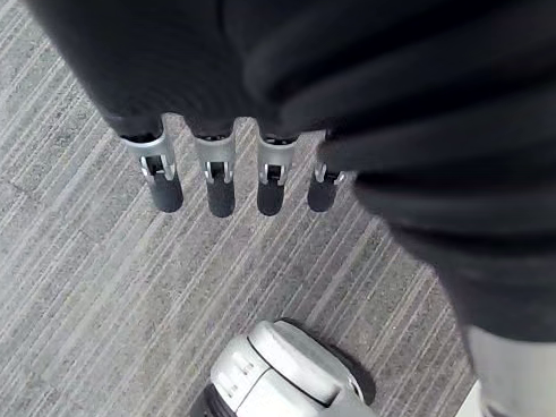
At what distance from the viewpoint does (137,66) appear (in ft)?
0.250

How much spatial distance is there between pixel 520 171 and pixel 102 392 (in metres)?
0.582

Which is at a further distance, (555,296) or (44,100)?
(44,100)

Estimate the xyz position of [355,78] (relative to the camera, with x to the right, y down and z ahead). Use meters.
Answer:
(0.014, -0.023, 0.061)

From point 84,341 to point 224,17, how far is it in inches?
21.70

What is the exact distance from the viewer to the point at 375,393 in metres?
0.476

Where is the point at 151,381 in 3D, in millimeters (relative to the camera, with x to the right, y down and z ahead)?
(-180, 246, 487)

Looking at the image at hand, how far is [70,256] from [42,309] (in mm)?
85

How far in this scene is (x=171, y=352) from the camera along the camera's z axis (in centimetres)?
48.9

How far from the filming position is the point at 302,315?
0.490m

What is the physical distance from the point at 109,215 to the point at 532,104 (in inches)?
20.93

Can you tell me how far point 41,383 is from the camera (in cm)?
48.7

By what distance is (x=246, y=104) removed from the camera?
8.4cm

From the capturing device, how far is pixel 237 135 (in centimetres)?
52.0

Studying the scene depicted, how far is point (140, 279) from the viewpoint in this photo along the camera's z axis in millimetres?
496

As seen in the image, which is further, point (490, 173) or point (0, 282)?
point (0, 282)

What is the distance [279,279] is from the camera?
19.51 inches

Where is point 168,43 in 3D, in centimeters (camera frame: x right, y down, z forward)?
(-2.2, -3.3, 6.9)

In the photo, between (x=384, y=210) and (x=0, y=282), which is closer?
(x=384, y=210)

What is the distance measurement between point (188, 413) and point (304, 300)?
230 mm

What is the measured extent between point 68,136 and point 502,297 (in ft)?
1.888
